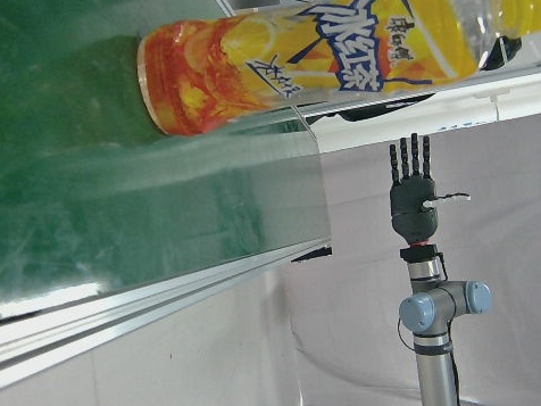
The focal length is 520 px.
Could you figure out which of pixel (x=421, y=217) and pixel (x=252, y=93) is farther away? Pixel (x=421, y=217).
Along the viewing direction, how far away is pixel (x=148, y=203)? 27 centimeters.
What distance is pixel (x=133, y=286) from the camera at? 24 centimeters.
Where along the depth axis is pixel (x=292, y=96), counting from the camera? 29 centimeters.
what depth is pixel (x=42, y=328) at 17 centimeters.
